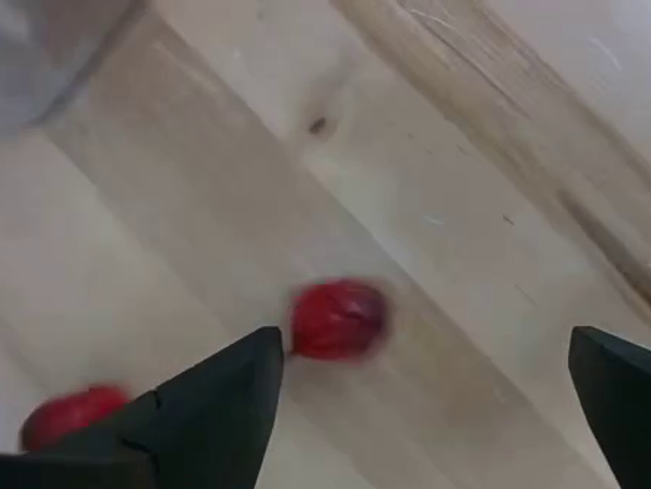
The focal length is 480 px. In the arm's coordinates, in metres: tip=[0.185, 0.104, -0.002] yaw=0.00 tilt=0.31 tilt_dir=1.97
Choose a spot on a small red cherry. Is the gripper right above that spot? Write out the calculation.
Small red cherry: pixel (339, 320)
Where the gripper would land: (443, 337)
Gap right in the picture ≈ -0.025 m
Gap up in the picture ≈ 0.005 m
Picture right, in the arm's axes = (cos(yaw), sin(yaw)) = (cos(0.00), sin(0.00)) = (1.000, 0.000)
Picture up, in the arm's axes = (-sin(yaw), cos(yaw)) = (0.000, 1.000)
Move = gap right × picture right + gap up × picture up = -0.025 × (1.000, 0.000) + 0.005 × (0.000, 1.000) = (-0.025, 0.005) m
Goal = tip + move = (0.185, 0.104) + (-0.025, 0.005) = (0.160, 0.109) m
Distance to move = √((-0.025)² + 0.005²) = 0.025 m
Lined up (within 0.02 m)? 0.025 ≥ 0.02, so no
